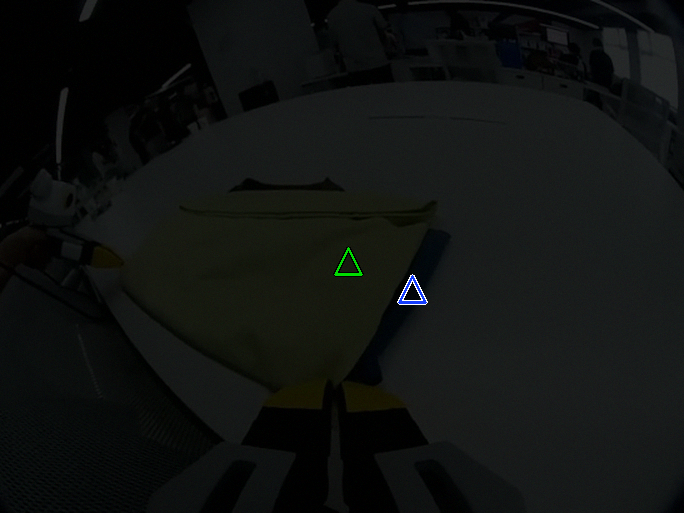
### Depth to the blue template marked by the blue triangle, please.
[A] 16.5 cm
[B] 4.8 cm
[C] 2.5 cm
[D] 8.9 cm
A

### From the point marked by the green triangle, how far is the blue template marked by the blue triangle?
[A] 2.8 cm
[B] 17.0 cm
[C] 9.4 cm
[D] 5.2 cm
D

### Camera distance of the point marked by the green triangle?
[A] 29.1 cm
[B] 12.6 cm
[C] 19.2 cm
C

